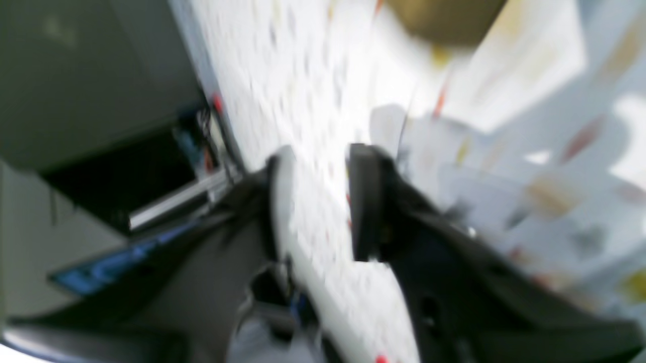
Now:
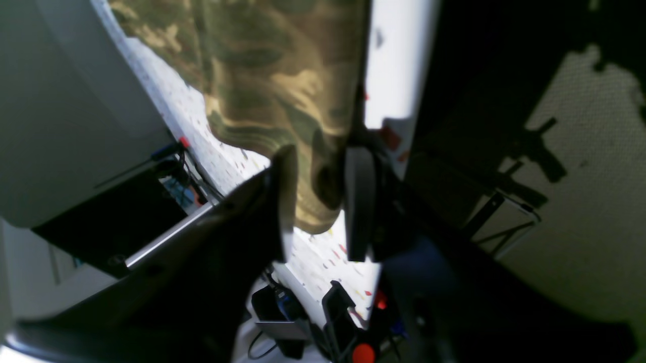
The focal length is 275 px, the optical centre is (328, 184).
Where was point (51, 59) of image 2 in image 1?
out of view
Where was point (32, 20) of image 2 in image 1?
out of view
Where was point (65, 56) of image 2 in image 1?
out of view
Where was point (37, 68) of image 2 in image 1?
out of view
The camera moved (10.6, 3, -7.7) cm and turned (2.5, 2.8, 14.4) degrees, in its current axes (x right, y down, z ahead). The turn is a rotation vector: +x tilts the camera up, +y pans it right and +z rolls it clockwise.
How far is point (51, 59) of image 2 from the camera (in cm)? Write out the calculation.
Match in image 1: out of view, so can't triangulate
Depth by eye ≈ 57.2 cm
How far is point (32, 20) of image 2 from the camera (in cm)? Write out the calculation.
Match in image 1: out of view, so can't triangulate
Depth by eye ≈ 52.9 cm
